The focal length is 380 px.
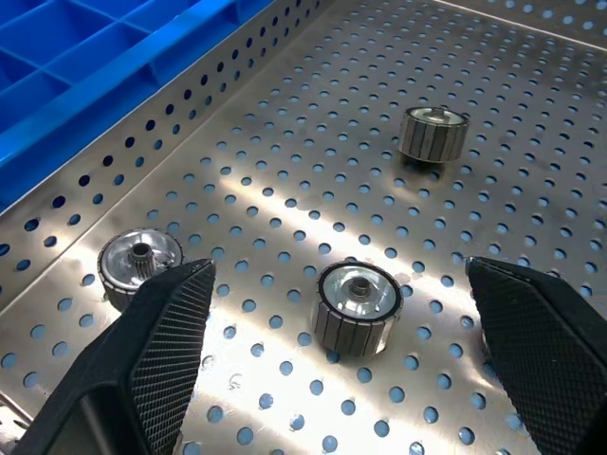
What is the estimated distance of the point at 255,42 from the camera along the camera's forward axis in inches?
10.71

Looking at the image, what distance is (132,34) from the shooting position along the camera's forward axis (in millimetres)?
246

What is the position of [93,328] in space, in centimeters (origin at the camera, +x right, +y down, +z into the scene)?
(-9.9, 4.9, 17.8)

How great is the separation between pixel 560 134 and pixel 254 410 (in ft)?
0.904

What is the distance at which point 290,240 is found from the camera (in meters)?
0.210

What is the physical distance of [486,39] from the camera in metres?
0.330

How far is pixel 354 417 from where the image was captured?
15.9cm

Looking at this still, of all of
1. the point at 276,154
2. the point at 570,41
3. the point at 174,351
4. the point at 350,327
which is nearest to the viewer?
the point at 174,351

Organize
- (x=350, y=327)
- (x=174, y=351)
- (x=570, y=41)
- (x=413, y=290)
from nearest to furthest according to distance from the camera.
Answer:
(x=174, y=351) < (x=350, y=327) < (x=413, y=290) < (x=570, y=41)

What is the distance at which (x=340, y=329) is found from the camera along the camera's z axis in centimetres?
15.2

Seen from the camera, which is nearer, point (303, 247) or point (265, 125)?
point (303, 247)

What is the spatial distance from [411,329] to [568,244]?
114 millimetres

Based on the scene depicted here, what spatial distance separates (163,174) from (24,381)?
129 millimetres

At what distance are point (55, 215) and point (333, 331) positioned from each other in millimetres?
151

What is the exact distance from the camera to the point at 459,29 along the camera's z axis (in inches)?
13.24

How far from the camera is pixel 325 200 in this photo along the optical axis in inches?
8.96

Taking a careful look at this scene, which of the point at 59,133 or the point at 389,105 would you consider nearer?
the point at 59,133

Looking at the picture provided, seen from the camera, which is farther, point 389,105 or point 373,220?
point 389,105

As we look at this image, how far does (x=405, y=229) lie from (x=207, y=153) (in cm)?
13.6

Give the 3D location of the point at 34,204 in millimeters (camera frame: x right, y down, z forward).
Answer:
(-126, -11, 175)

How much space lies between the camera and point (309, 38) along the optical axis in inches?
12.73

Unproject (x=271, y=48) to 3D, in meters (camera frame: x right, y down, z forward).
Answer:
(-0.021, -0.143, 0.296)

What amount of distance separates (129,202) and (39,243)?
0.170 feet
